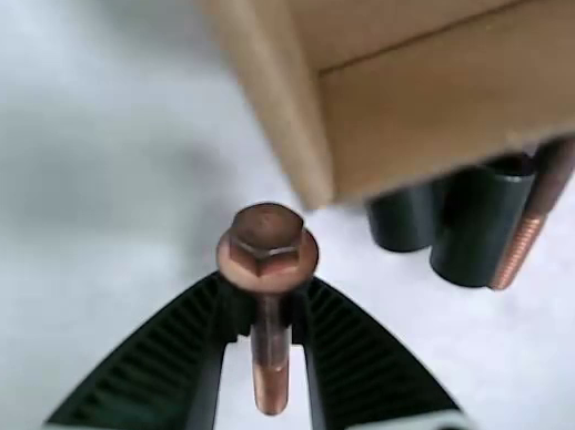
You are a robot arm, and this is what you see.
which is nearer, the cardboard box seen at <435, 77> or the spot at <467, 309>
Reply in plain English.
Between the cardboard box seen at <435, 77> and the spot at <467, 309>, the one more in the foreground is the cardboard box seen at <435, 77>.
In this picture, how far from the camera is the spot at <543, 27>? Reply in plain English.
In this image, the depth of the spot at <543, 27> is roughly 3.6 inches.
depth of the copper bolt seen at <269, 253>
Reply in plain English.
Relative to the camera, the copper bolt seen at <269, 253> sits at a depth of 4.1 inches.
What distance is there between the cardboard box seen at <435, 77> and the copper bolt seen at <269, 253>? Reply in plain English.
The segment joining the cardboard box seen at <435, 77> and the copper bolt seen at <269, 253> has a length of 1.8 inches.
